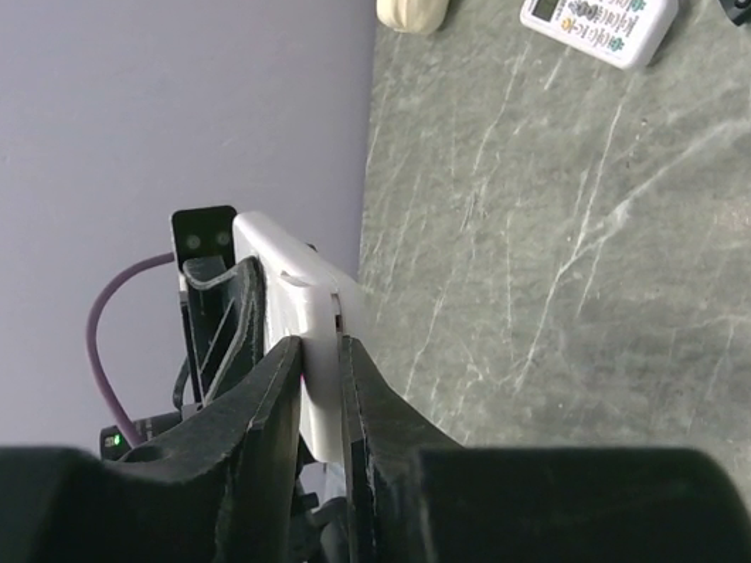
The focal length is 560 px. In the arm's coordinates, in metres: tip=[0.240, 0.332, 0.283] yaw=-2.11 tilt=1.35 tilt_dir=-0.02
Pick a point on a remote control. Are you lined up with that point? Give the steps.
Remote control: pixel (612, 19)
Where the gripper would land, going straight down: right of the picture
Error right in the picture ≈ -0.102 m
Error up in the picture ≈ 0.219 m
Picture right, in the arm's axes = (cos(yaw), sin(yaw)) = (cos(-2.11), sin(-2.11)) = (-0.513, -0.858)
Picture up, in the arm's axes = (-sin(yaw), cos(yaw)) = (0.858, -0.513)
Move = error right × picture right + error up × picture up = -0.102 × (-0.513, -0.858) + 0.219 × (0.858, -0.513) = (0.240, -0.025) m
Goal = tip + move = (0.240, 0.332) + (0.240, -0.025) = (0.480, 0.307) m
Distance to move = √(0.240² + (-0.025)²) = 0.241 m
Lined up (within 0.02 m)? 0.241 ≥ 0.02, so no
